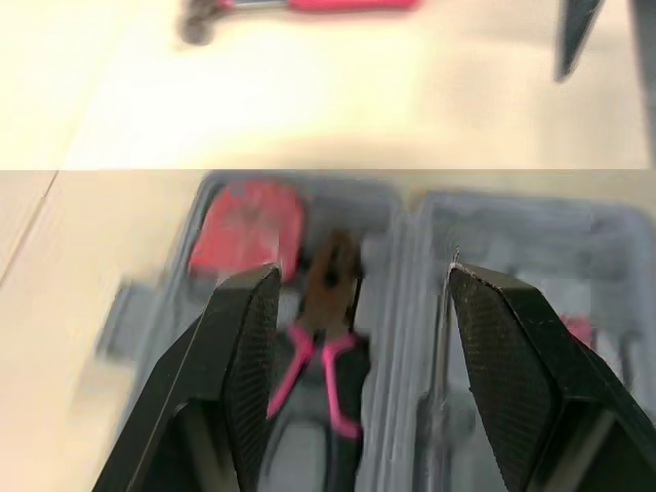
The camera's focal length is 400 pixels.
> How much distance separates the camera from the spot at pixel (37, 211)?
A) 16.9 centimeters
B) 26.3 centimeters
B
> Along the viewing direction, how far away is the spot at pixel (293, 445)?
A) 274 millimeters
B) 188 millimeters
B
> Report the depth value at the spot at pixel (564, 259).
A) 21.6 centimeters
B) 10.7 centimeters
A
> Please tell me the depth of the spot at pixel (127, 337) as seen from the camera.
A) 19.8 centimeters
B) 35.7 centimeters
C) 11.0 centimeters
A
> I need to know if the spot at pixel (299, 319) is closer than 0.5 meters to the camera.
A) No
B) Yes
B
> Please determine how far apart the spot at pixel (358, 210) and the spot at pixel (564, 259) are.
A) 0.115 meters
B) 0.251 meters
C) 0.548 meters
A
